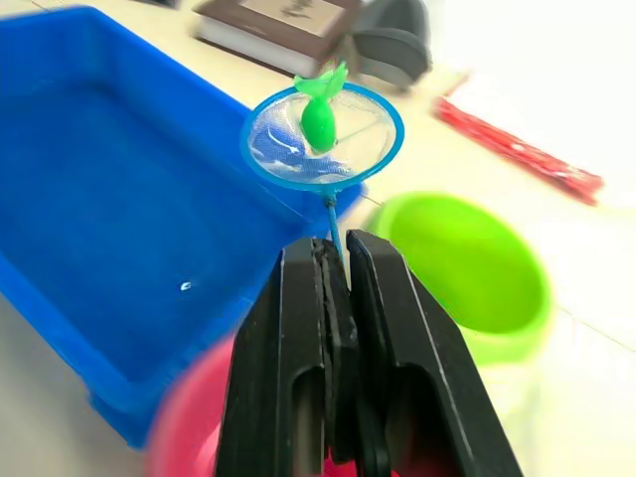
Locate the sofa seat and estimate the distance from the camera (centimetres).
No sofa seat visible.
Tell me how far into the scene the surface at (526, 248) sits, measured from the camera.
24.6 cm.
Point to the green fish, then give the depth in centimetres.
(320, 118), 16.3 cm
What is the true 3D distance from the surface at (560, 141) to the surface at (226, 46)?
45.8 cm.
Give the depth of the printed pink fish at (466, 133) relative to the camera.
Can't see any printed pink fish.
